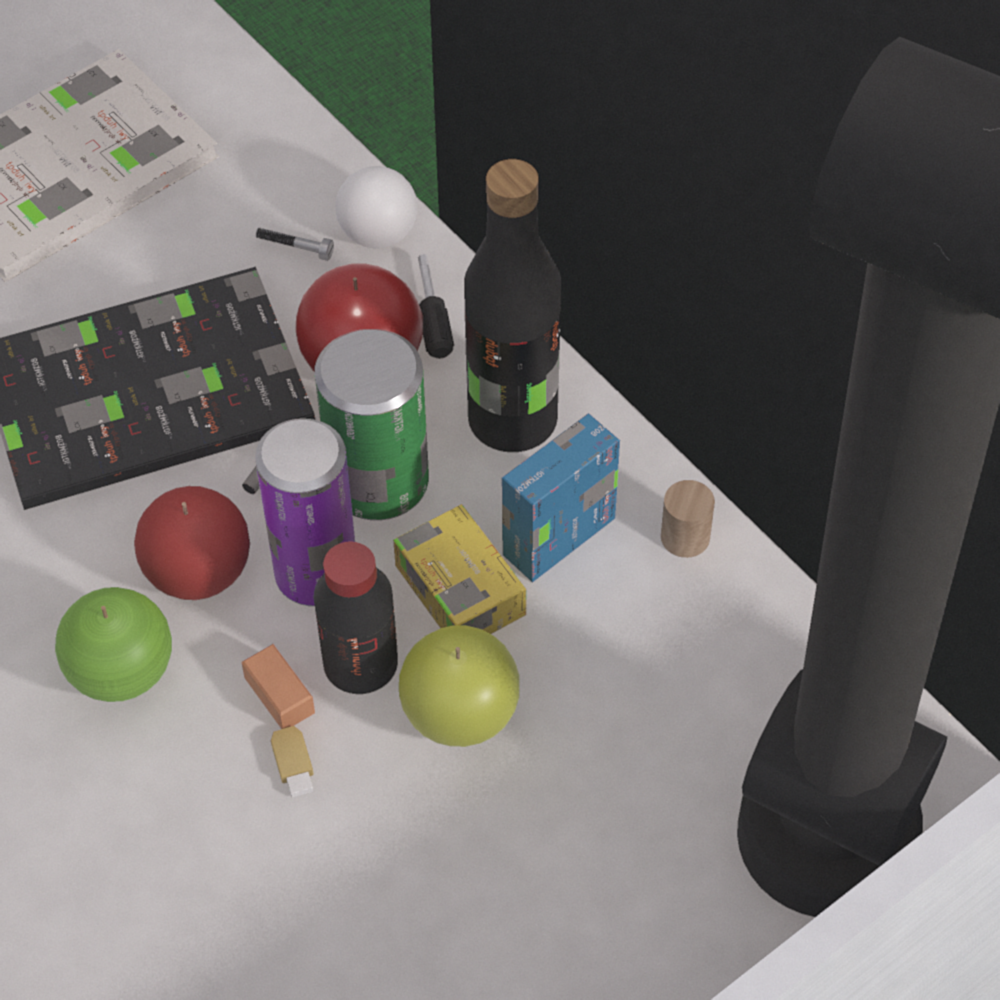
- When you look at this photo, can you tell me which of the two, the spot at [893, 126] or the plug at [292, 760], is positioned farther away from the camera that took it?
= plug at [292, 760]
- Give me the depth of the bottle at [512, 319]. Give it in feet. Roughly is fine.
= 5
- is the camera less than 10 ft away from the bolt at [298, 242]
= yes
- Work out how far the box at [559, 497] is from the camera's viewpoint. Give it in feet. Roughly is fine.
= 5
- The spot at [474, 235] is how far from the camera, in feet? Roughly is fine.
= 8
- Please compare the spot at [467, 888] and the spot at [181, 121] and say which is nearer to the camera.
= spot at [467, 888]
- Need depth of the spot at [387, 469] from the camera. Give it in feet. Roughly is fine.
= 5
